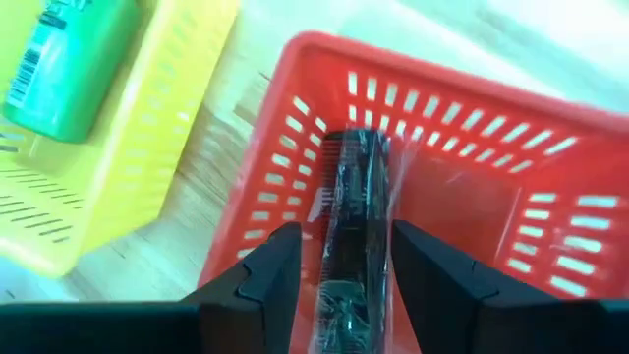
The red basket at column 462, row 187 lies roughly 6.1 centimeters from the fingertips.
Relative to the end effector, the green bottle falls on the left.
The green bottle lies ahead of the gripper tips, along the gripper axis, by 6.4 centimeters.
